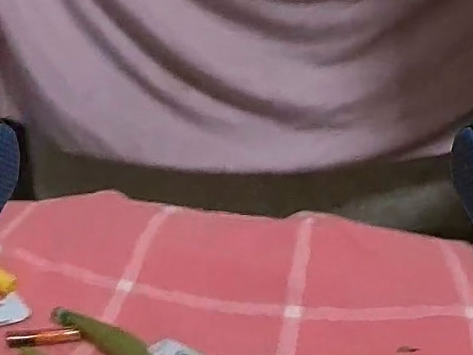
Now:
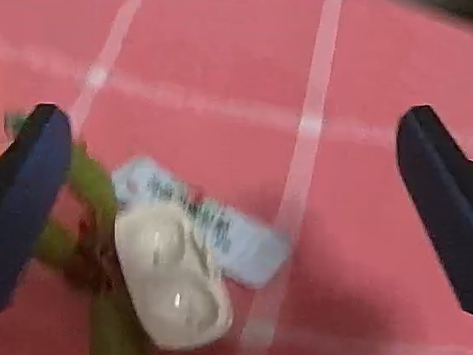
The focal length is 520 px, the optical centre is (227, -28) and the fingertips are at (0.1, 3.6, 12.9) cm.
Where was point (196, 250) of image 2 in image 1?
out of view
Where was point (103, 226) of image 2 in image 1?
out of view
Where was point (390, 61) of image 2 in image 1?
[356, 264]
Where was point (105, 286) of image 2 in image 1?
out of view
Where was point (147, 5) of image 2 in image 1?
[161, 235]
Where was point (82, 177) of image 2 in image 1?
[126, 349]
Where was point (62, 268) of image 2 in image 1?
out of view
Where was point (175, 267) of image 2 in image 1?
out of view
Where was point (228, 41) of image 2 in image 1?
[226, 260]
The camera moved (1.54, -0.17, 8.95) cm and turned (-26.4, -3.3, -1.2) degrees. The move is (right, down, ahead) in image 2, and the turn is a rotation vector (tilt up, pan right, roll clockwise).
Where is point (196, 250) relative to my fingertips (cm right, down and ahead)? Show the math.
In image 1: out of view, so can't triangulate
Estimated depth ≈ 15.0 cm
Right of the camera ≈ -1.0 cm
Down from the camera ≈ 8.9 cm
From the fingertips = (right, down, depth) - fingertips = (-1.0, 8.9, 15.0) - (0.1, 3.6, 12.9) = (-1.1, 5.3, 2.1) cm
Is that point where the fingertips would close? no
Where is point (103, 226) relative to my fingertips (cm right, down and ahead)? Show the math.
In image 1: out of view, so can't triangulate
Estimated depth ≈ 16.0 cm
Right of the camera ≈ -4.3 cm
Down from the camera ≈ 8.7 cm
From the fingertips = (right, down, depth) - fingertips = (-4.3, 8.7, 16.0) - (0.1, 3.6, 12.9) = (-4.4, 5.1, 3.1) cm
Is that point where the fingertips would close? no
